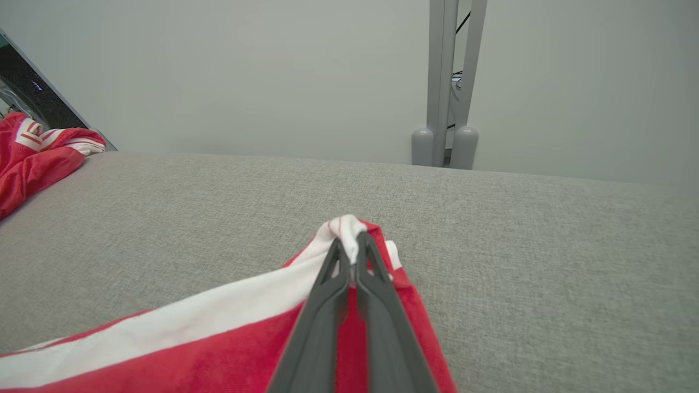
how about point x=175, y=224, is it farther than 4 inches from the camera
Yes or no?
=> yes
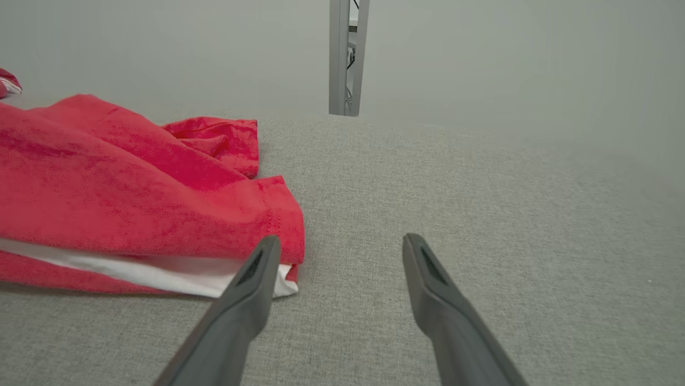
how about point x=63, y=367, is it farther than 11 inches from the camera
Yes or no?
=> no
